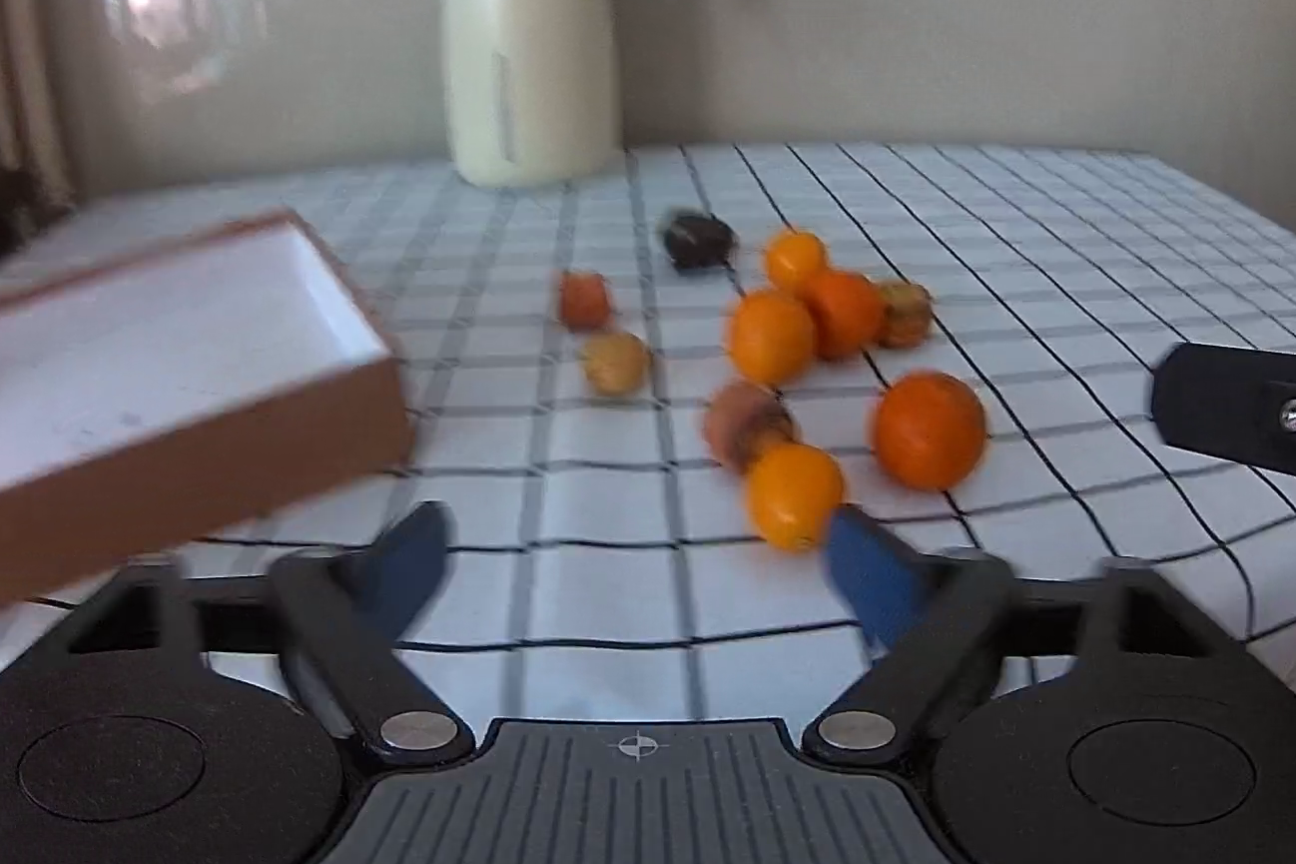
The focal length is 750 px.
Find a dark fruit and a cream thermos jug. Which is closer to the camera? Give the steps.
Dark fruit: at (697, 239), depth ≈ 39.8 cm
Cream thermos jug: at (530, 26), depth ≈ 50.0 cm
Compare the depths: 39.8 < 50.0
Closer: dark fruit
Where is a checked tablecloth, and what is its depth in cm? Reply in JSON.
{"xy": [1039, 266], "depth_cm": 41.1}
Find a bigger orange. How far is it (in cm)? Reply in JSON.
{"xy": [930, 431], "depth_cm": 23.0}
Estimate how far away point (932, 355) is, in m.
0.33
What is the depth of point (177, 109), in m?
0.64
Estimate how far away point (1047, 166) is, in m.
0.61
